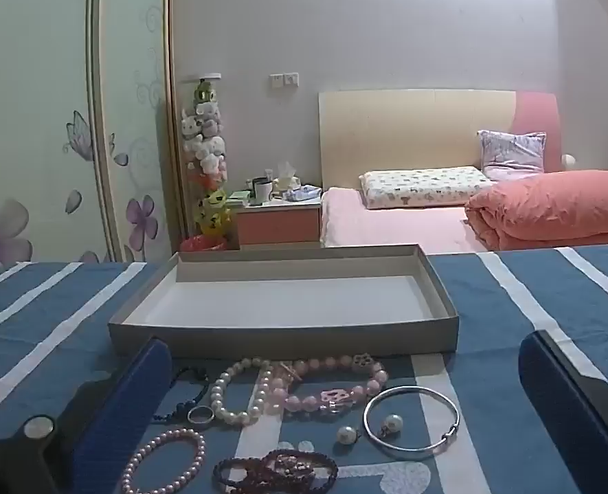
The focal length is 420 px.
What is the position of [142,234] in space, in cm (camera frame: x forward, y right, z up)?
(203.3, -81.9, 5.4)

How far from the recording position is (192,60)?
2.32 meters

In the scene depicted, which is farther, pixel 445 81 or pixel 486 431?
pixel 445 81

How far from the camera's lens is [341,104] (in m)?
2.30

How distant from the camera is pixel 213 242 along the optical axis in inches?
90.66

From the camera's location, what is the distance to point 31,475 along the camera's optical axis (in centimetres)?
5.3

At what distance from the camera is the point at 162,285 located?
0.52m

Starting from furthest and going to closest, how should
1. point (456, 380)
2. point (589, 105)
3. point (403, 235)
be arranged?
point (589, 105) → point (403, 235) → point (456, 380)

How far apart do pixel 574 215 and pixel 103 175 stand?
5.977ft

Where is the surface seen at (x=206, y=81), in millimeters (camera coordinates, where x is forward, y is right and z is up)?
(2212, -566, 920)

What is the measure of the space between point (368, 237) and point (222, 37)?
1.55 metres

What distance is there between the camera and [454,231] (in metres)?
1.62

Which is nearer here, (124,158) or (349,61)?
(124,158)

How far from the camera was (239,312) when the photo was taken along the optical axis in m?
0.47

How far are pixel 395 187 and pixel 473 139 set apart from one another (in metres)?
0.68

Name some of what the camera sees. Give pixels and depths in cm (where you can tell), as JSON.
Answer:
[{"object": "white pearl strand", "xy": [241, 390]}, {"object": "pink bead bracelet", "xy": [339, 381]}, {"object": "pink pearl bracelet", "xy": [161, 464]}, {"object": "silver bangle", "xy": [412, 422]}, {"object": "empty grey tray", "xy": [279, 331], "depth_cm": 35.6}]

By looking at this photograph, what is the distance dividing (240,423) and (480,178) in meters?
2.07

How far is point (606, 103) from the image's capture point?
7.201 ft
